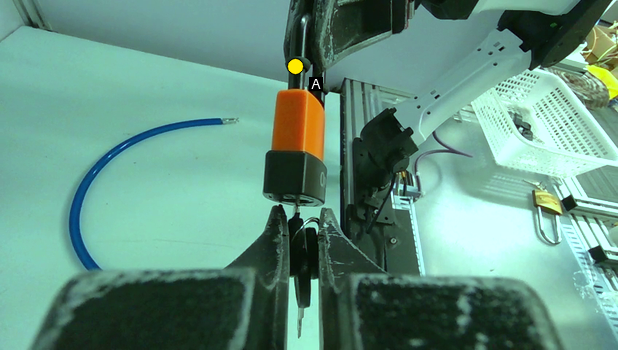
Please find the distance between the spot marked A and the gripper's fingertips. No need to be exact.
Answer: 7 centimeters.
